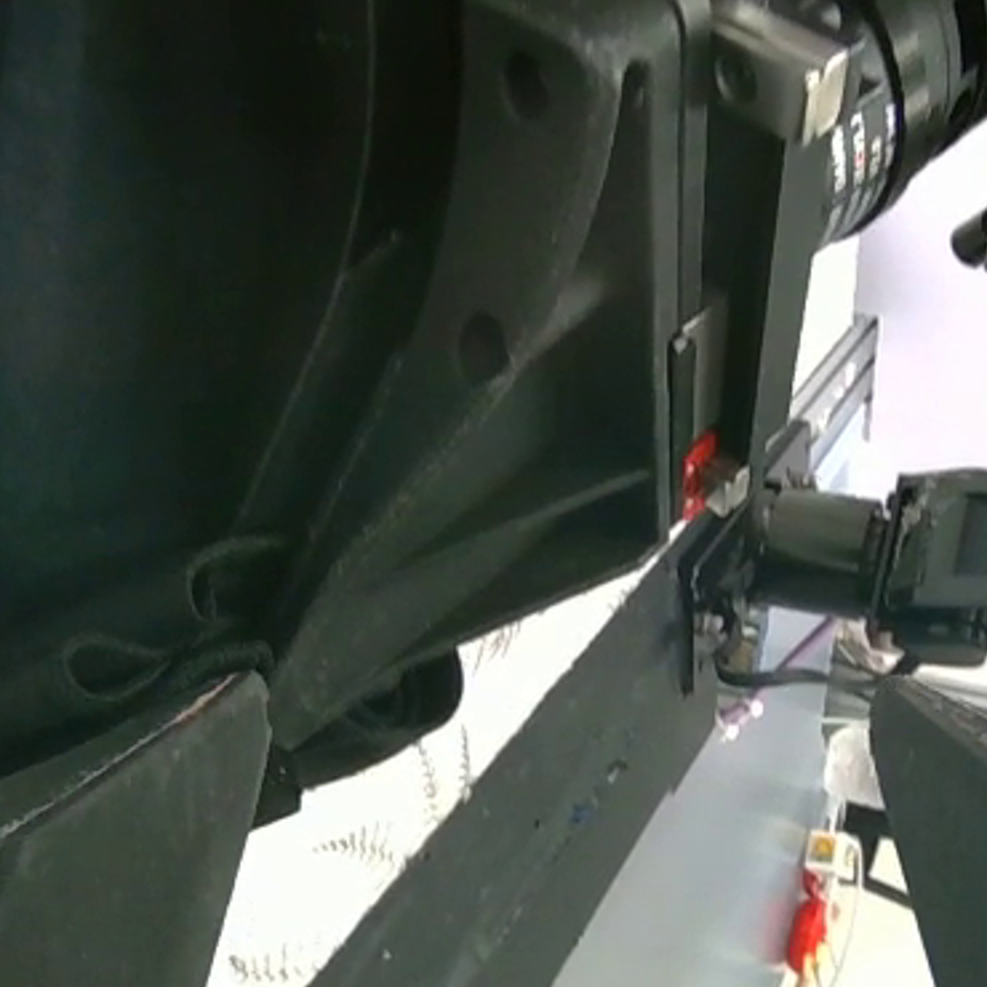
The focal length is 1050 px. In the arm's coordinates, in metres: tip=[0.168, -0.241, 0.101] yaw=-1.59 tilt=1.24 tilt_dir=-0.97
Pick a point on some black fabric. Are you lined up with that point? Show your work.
Black fabric: pixel (38, 129)
Spot straight below the gripper: (332, 656)
Error right in the picture ≈ -0.019 m
Error up in the picture ≈ 0.077 m
Picture right, in the arm's axes = (cos(yaw), sin(yaw)) = (cos(-1.59), sin(-1.59)) = (-0.019, -1.000)
Picture up, in the arm's axes = (-sin(yaw), cos(yaw)) = (1.000, -0.019)
Move = error right * picture right + error up * picture up = -0.019 * (-0.019, -1.000) + 0.077 * (1.000, -0.019) = (0.077, 0.018) m
Goal = tip + move = (0.168, -0.241) + (0.077, 0.018) = (0.245, -0.223) m
Distance to move = sqrt(0.077^2 + 0.018^2) = 0.079 m
Lined up (within 0.02 m)? 0.079 >= 0.02, so no
